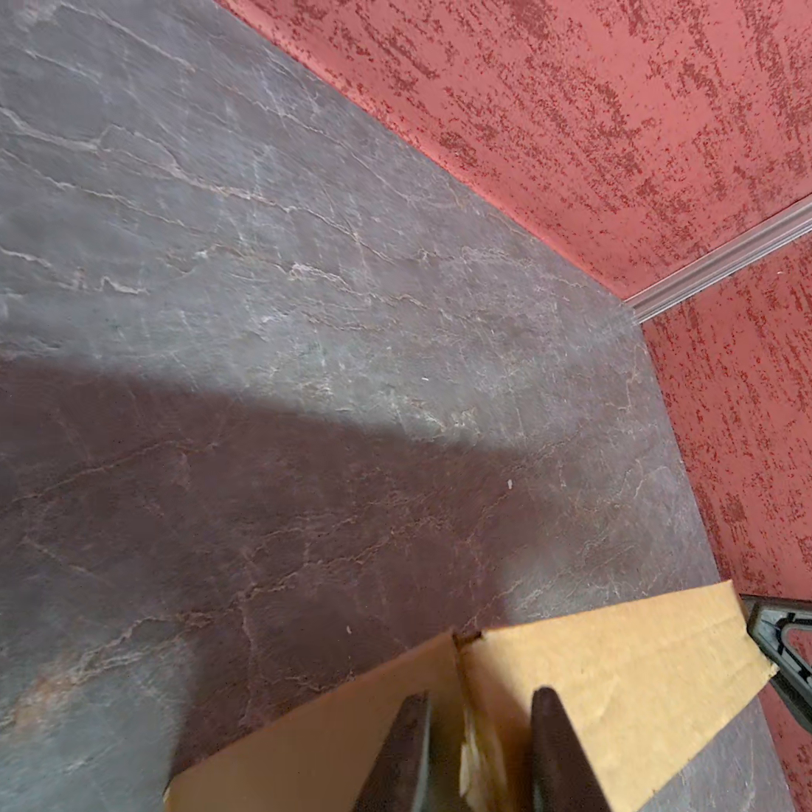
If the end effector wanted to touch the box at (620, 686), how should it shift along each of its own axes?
right: 1.5 inches / down: 0.9 inches / forward: 1.0 inches
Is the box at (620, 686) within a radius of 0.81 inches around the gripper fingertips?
no
